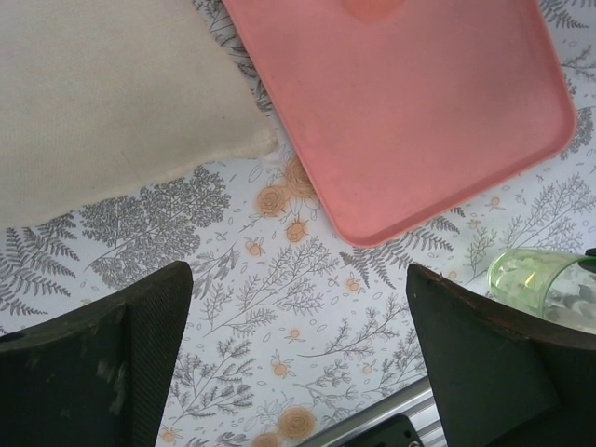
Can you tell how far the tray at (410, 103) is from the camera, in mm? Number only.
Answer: 357
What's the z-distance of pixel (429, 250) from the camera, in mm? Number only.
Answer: 380
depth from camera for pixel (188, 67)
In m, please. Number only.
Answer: 0.243
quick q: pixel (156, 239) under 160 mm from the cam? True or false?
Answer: False.
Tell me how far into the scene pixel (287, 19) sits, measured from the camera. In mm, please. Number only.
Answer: 338
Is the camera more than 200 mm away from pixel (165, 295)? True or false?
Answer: False.
